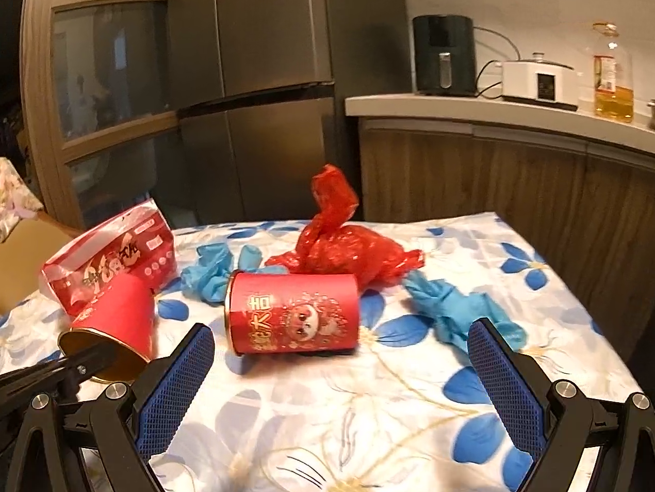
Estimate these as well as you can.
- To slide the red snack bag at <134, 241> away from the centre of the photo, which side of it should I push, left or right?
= right
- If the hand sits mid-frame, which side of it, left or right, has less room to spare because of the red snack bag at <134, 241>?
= left
